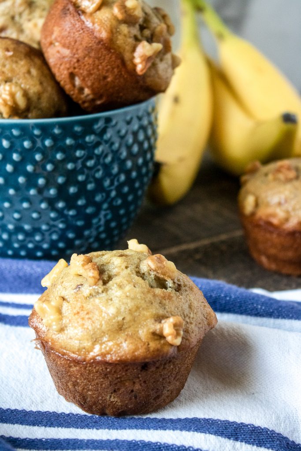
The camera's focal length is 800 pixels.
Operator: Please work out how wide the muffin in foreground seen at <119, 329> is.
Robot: around 7.2cm
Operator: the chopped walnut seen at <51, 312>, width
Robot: around 0.9cm
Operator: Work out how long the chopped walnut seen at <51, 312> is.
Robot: around 1.3cm
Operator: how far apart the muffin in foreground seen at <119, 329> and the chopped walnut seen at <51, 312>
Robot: around 3.0cm
